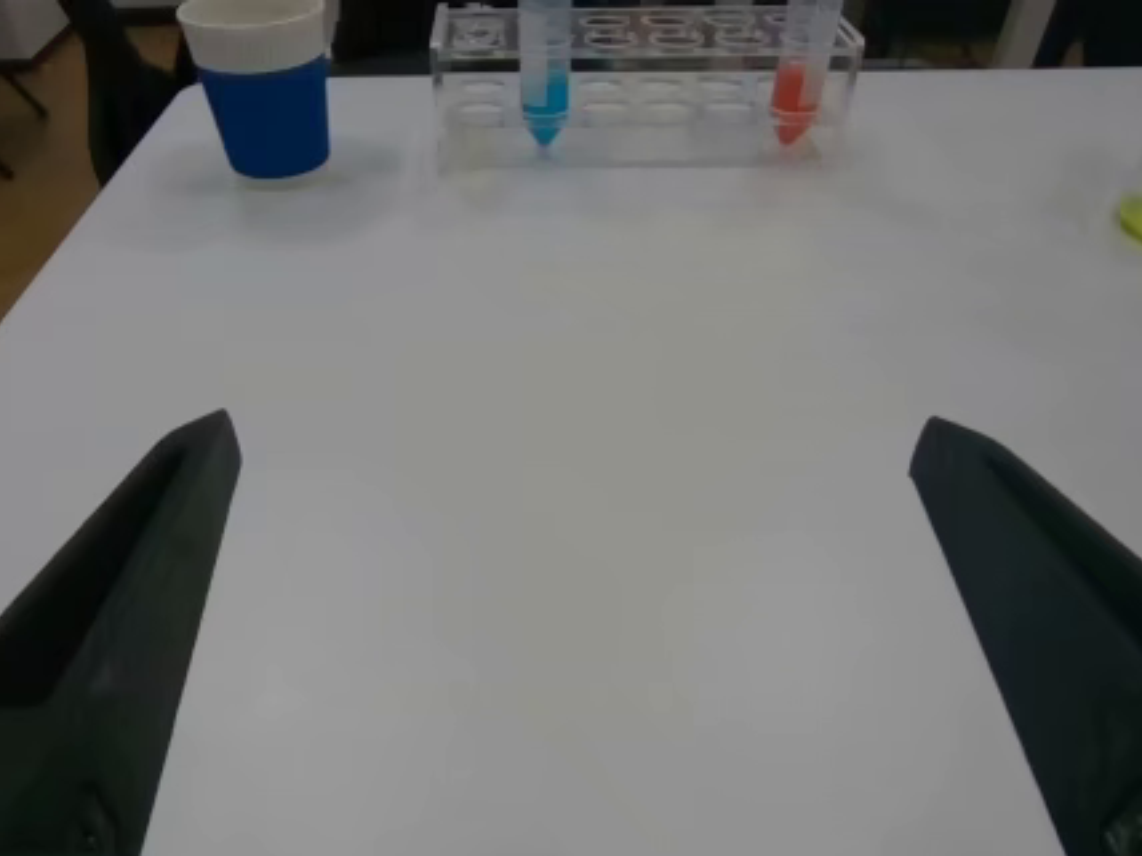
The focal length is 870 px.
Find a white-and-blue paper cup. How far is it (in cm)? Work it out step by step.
Position in the image: (260, 38)
Opposite edges: (206, 91), (323, 88)
Apparent size = √((323 - 206)² + (91 - 88)²) = 117 px
Real size ≈ 6.2 cm
Depth = focal length × real size / apparent size = 870 × 6.2 / 117 = 46.1 cm
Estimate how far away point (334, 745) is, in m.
0.245
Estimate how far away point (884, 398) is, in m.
0.357
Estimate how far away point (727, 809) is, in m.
0.230
